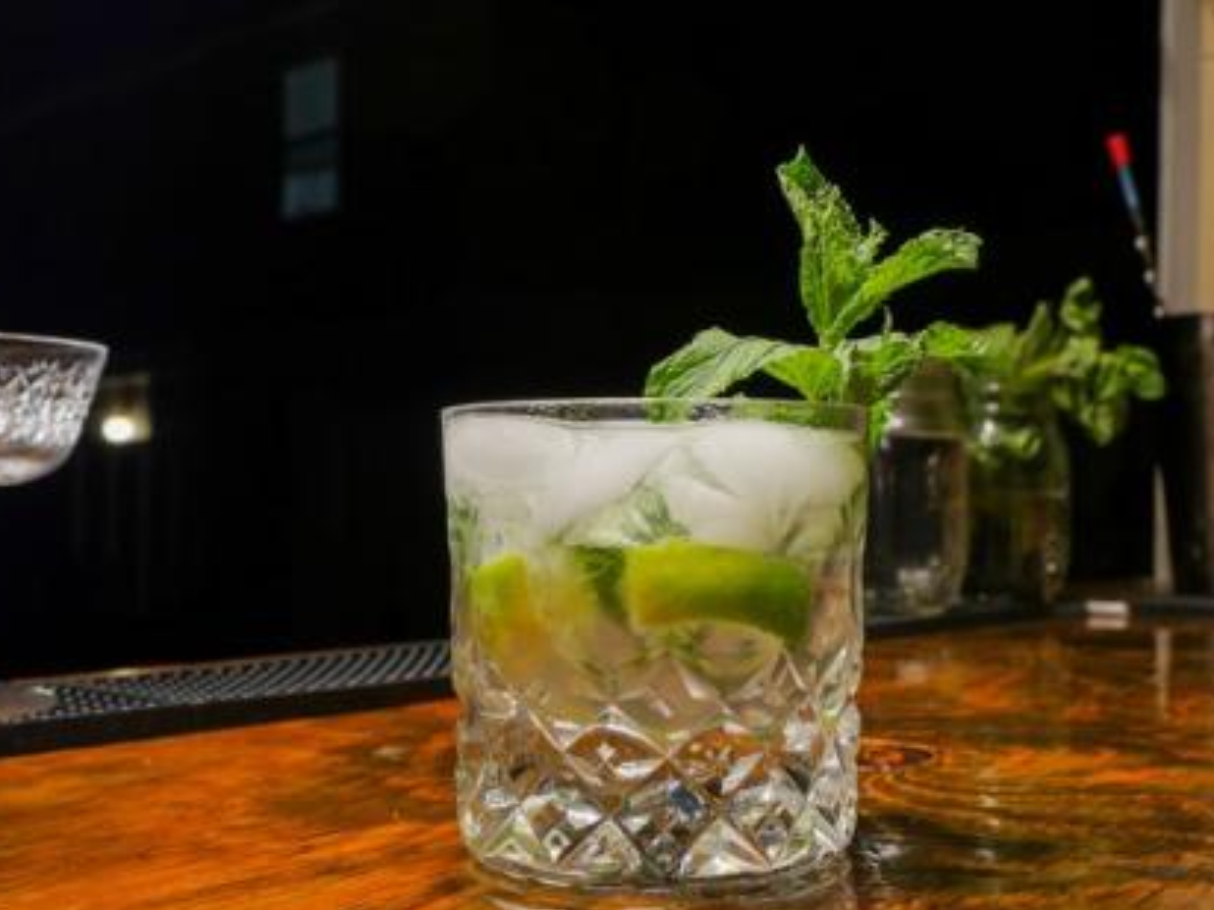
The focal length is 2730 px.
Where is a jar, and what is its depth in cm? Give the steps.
Location: (917, 499)
Edge pixels: (909, 614), (932, 360)
Span in the image = sqrt((932 - 909)^2 + (614 - 360)^2) = 255 px
Real span: about 11.1 cm
Depth = focal length * real span / span in the image = 2730 * 11.1 / 255 = 118.8 cm
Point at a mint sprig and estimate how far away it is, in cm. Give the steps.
Location: (829, 307)
Edge pixels: (652, 396), (962, 231)
Span in the image = sqrt((962 - 652)^2 + (396 - 231)^2) = 351 px
Real span: about 8.0 cm
Depth = focal length * real span / span in the image = 2730 * 8.0 / 351 = 62.2 cm
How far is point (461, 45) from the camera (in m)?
1.09
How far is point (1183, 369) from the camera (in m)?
1.45
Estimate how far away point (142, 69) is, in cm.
97.1
